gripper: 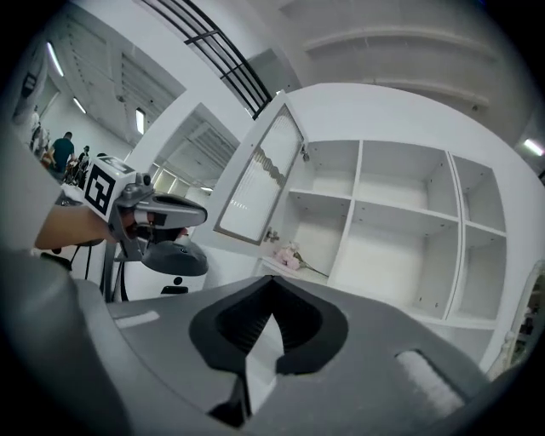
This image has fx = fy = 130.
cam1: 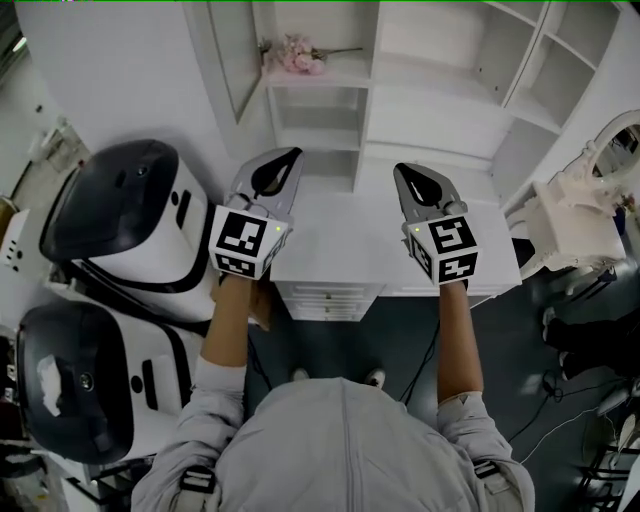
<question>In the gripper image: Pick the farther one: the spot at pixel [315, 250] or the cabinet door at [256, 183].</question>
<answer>The spot at pixel [315, 250].</answer>
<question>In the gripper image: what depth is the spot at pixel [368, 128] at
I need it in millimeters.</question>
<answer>~667 mm.</answer>
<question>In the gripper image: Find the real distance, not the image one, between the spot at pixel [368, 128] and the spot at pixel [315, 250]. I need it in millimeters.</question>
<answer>~908 mm.</answer>
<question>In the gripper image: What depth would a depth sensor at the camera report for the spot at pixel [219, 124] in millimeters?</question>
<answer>~1295 mm.</answer>
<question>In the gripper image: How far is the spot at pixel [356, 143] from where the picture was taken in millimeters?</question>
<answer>~477 mm.</answer>
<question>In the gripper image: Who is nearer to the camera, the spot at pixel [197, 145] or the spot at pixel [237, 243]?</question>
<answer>The spot at pixel [237, 243].</answer>
